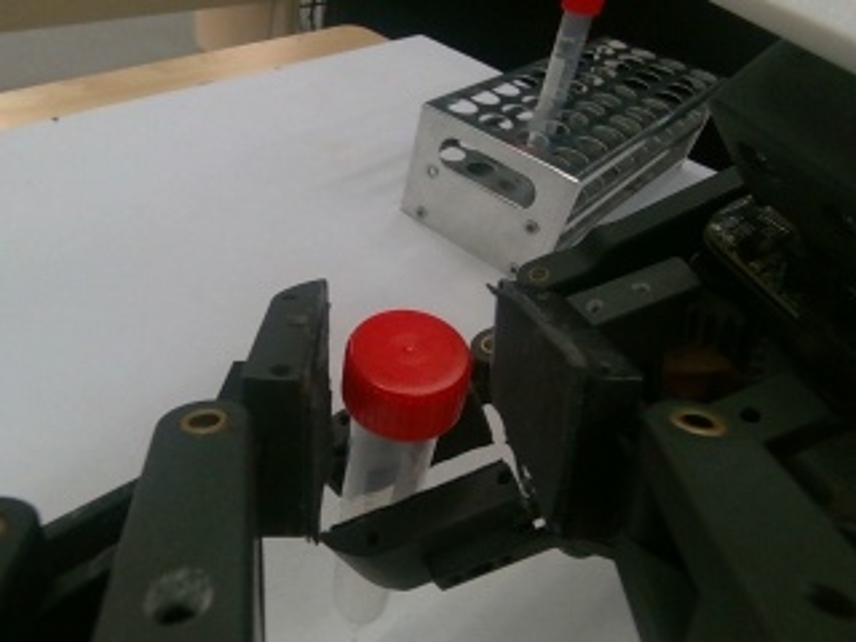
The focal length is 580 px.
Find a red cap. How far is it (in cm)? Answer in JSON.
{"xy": [405, 381], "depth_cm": 9.6}
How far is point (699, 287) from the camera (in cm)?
12.0
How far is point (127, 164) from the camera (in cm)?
38.1
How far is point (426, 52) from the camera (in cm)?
59.0
